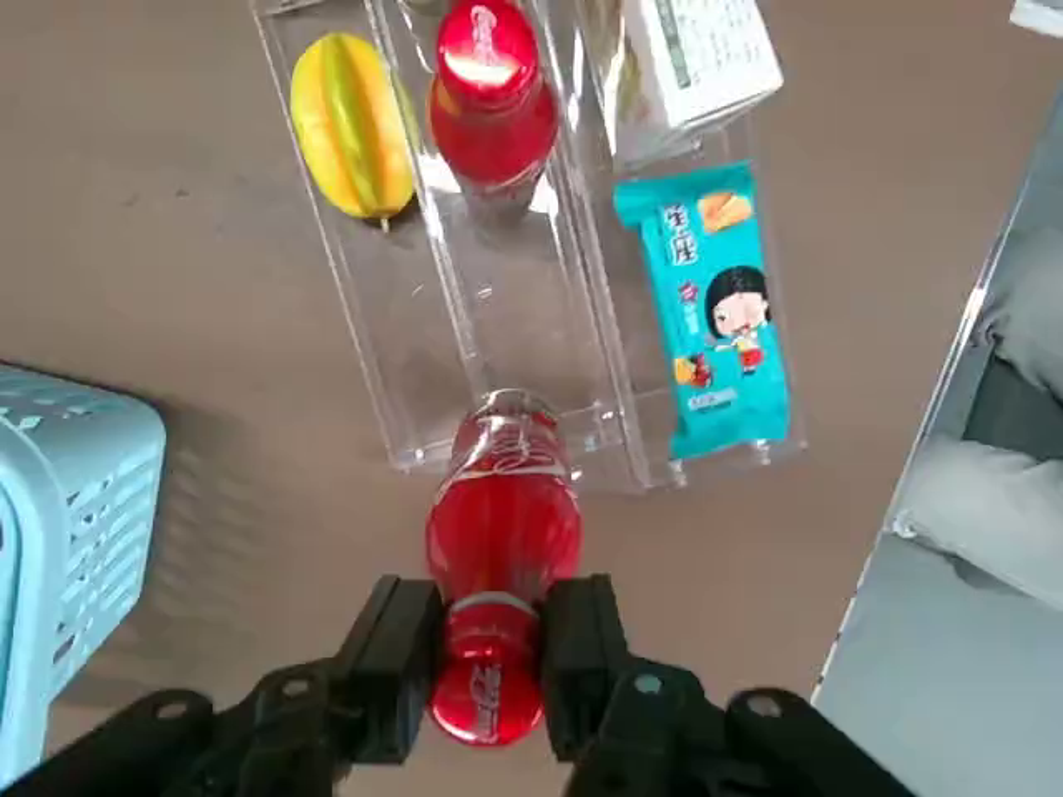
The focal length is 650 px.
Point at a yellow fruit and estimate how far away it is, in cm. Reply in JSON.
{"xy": [344, 108], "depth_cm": 35.8}
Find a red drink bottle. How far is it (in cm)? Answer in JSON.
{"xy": [492, 681], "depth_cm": 11.8}
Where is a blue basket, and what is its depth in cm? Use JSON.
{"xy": [83, 447], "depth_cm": 34.6}
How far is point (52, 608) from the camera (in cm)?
29.8
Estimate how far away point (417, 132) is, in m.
0.384
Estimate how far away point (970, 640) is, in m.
1.293
